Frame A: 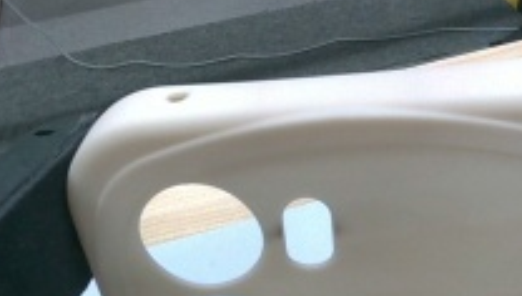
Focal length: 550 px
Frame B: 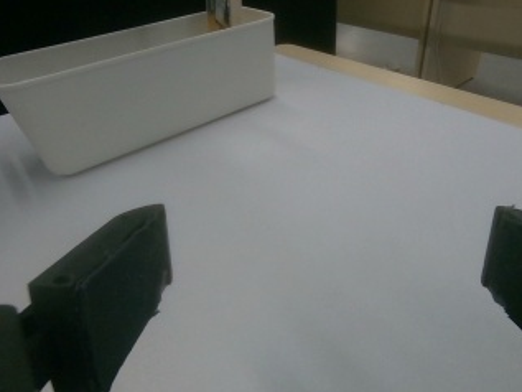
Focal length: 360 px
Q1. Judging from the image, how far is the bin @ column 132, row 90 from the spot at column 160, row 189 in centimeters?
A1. 10.1

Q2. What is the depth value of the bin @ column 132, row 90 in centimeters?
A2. 34.4

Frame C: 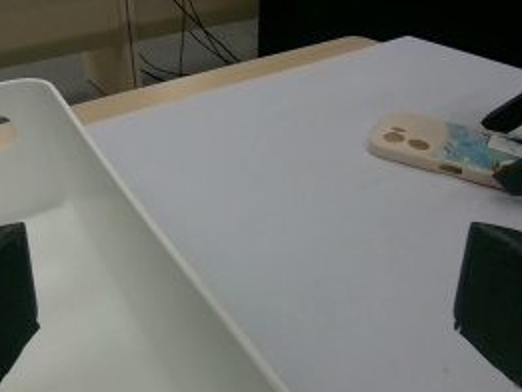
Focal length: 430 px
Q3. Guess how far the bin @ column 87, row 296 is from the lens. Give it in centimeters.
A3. 24.1

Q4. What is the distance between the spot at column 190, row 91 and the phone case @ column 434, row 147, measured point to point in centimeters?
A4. 29.0

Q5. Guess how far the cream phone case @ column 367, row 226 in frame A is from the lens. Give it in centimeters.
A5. 7.9

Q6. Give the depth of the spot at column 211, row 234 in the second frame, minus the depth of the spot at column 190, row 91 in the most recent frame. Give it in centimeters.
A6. -26.2

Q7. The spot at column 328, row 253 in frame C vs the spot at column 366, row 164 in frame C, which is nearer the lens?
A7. spot at column 328, row 253 in frame C

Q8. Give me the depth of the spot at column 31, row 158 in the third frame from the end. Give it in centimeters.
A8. 8.1

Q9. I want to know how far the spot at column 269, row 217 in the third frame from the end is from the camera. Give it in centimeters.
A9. 8.0

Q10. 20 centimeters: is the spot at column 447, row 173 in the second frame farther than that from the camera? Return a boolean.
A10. true

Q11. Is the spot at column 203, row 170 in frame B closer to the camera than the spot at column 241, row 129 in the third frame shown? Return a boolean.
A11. true

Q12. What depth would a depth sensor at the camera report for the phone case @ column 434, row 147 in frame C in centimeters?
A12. 38.8

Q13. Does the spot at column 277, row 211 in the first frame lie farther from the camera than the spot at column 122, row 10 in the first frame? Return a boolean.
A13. false

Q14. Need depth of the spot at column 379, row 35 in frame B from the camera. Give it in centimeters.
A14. 260.5

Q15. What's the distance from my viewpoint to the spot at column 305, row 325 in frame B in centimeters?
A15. 20.5

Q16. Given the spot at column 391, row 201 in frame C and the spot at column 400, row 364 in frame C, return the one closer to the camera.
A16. spot at column 400, row 364 in frame C

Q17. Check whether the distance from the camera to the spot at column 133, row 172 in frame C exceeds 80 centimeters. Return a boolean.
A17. false

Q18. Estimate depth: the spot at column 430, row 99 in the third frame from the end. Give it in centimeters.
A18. 7.1

